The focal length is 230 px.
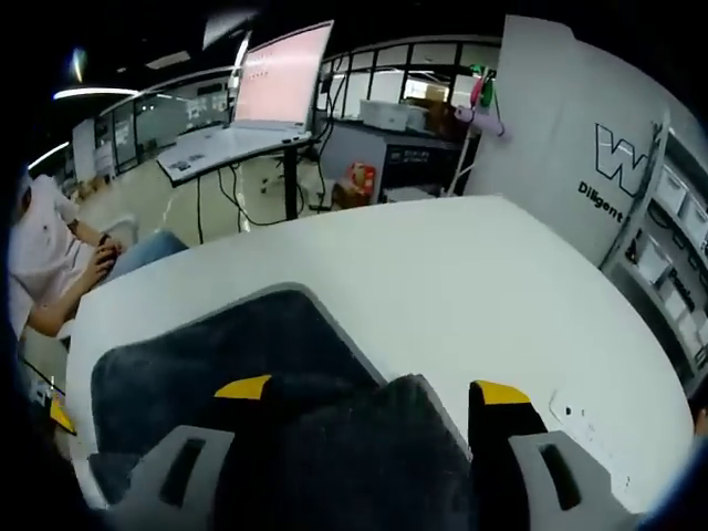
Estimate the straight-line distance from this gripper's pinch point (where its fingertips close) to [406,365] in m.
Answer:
0.090

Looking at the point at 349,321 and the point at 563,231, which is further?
the point at 563,231

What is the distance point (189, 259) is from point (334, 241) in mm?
227

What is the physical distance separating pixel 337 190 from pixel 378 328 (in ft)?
6.405

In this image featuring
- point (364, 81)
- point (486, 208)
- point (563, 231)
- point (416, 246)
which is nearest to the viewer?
point (416, 246)

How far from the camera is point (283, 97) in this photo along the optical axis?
33.6 centimetres

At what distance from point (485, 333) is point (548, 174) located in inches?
90.14

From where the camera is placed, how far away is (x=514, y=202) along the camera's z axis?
76.68 inches

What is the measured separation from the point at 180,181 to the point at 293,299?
242mm

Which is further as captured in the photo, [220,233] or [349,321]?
[220,233]

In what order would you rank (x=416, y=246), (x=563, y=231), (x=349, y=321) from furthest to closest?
1. (x=563, y=231)
2. (x=416, y=246)
3. (x=349, y=321)

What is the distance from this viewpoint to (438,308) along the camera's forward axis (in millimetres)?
271

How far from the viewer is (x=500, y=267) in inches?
14.25

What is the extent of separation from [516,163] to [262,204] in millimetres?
2532

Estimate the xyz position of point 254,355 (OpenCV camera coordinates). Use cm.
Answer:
(-10.1, 7.0, 18.3)

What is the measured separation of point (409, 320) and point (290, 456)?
0.596 feet

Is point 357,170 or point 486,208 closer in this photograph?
point 486,208

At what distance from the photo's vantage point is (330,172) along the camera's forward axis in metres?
2.374

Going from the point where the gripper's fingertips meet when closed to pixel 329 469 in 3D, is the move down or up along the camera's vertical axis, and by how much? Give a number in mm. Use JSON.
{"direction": "down", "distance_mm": 77}

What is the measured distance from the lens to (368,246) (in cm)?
34.7

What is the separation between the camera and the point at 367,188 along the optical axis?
1878mm

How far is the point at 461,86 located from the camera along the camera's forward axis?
2308 millimetres

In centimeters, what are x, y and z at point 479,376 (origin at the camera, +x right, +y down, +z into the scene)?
(11.4, 10.2, 20.5)

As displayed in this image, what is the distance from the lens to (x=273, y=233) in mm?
341

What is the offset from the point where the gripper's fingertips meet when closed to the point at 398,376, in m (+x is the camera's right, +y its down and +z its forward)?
(0.017, 0.036, 0.072)

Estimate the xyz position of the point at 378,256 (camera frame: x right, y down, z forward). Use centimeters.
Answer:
(1.6, -3.0, 33.2)

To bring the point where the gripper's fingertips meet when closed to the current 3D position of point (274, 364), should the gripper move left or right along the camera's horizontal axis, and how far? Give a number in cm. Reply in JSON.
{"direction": "left", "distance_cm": 9.2}
